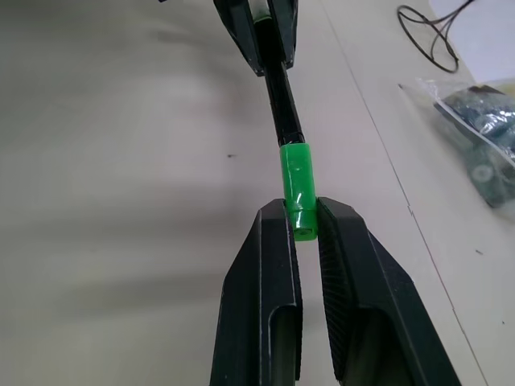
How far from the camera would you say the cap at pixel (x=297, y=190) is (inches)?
4.0 inches
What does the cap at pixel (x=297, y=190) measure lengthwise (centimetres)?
3.3 centimetres
